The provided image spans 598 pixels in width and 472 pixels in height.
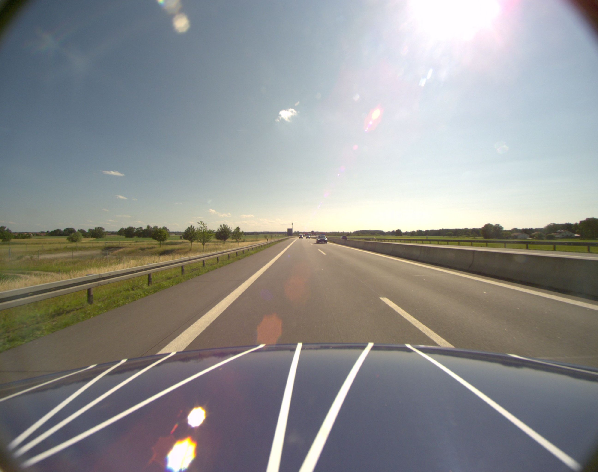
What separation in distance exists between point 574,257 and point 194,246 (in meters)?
60.1

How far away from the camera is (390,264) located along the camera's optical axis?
10.9 meters

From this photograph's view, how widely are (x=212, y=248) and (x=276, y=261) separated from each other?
1340 inches

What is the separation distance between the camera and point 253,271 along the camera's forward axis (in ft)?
33.5

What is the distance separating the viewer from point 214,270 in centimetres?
1058

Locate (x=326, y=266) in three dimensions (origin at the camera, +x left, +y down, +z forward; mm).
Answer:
(-1372, 1486, 11055)

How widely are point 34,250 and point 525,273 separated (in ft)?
271

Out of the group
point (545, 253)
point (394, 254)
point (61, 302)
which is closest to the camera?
point (61, 302)

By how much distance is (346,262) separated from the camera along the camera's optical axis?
12.1m

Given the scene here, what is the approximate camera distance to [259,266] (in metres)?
11.8

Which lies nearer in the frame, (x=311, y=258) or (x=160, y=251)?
(x=311, y=258)

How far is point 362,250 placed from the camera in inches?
807

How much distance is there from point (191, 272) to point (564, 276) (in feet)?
42.4

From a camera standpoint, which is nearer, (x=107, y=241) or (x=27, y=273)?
(x=27, y=273)

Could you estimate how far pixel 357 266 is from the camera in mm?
10591

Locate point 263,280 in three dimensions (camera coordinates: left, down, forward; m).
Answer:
(1.39, 1.60, 8.03)

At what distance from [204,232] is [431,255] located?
28.7 m

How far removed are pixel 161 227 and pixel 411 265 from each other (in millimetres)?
60856

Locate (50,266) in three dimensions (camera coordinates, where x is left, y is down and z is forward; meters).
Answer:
(32.76, 3.66, 27.59)

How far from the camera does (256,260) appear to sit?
14598mm

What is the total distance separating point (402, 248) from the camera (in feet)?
44.7

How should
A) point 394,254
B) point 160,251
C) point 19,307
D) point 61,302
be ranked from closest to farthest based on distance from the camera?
point 19,307, point 61,302, point 394,254, point 160,251

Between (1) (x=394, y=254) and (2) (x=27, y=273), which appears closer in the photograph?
(1) (x=394, y=254)
